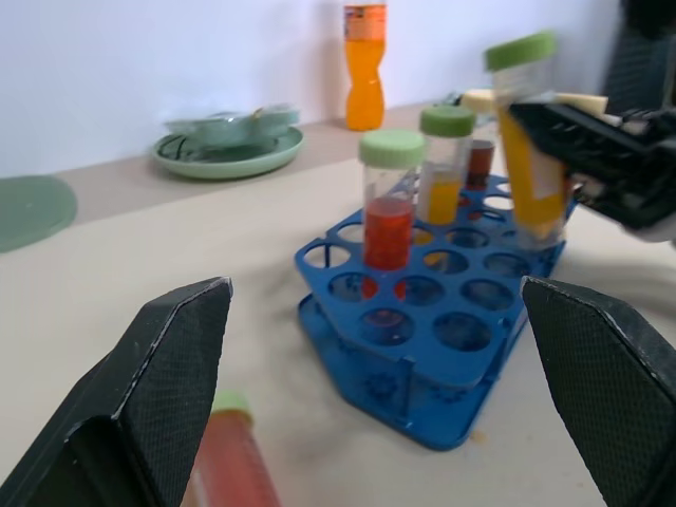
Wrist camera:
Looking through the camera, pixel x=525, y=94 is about 209 millimeters away.
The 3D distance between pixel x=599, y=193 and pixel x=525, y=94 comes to 70 millimeters.
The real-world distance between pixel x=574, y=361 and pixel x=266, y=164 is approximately 448 millimeters.
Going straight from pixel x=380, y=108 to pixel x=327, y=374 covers 520 millimeters.
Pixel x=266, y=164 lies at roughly 489 millimeters from the camera.
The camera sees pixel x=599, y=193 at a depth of 227 millimeters.
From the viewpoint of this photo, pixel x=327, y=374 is 230 millimeters away.
